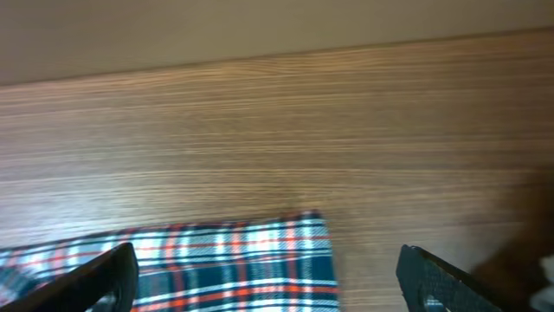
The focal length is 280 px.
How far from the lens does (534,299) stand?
20.9 cm

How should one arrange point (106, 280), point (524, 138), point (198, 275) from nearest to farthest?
point (106, 280)
point (198, 275)
point (524, 138)

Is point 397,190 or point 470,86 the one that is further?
point 470,86

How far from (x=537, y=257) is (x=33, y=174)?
0.428 metres

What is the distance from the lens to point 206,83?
0.264 m

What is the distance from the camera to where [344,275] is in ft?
0.723

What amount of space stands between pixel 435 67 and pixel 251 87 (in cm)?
17.6

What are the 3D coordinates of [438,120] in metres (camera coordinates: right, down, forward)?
(0.148, -0.031, 0.251)

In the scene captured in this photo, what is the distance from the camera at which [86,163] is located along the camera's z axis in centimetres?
24.8

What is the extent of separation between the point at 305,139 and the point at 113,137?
17.3cm

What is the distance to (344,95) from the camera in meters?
0.258

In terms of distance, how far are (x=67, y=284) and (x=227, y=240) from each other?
13.8 centimetres

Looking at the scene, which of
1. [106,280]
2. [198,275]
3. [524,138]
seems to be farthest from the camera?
[524,138]

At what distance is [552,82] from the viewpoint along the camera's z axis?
0.846 feet

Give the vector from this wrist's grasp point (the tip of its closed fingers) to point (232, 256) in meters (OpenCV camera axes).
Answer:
(-0.029, 0.036, 0.102)

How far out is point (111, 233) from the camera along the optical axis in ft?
0.754

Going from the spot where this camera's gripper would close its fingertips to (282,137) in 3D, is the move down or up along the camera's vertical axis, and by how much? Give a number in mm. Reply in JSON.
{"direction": "up", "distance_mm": 51}

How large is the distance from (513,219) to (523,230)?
10 millimetres

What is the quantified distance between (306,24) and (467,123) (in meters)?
0.167

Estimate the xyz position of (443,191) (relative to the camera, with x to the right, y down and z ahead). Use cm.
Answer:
(14.3, 3.1, 23.5)

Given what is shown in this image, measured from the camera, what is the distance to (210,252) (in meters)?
0.198

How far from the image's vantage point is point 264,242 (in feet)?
0.639

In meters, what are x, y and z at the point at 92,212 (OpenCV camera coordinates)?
(-0.155, 0.049, 0.237)

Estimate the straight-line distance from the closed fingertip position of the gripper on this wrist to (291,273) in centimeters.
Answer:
13.3

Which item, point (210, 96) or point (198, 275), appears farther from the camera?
point (210, 96)

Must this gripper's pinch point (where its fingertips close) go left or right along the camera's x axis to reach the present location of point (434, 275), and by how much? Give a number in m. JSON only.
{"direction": "right", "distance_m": 0.044}
